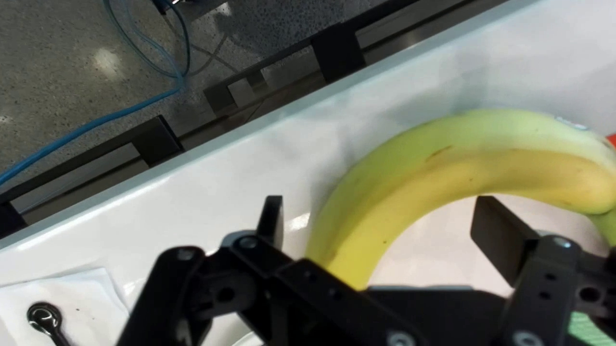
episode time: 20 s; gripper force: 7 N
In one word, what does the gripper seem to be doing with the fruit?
Grasping
For this image, determine the depth of the point at (188, 93).
I'd say 1048 millimeters.
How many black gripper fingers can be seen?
There are two black gripper fingers.
Does the banana @ (448, 163) appear closer to the camera than the point at (230, 23) in this picture?
yes
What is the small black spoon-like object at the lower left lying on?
It is lying on a white napkin or sheet.
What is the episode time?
20 s
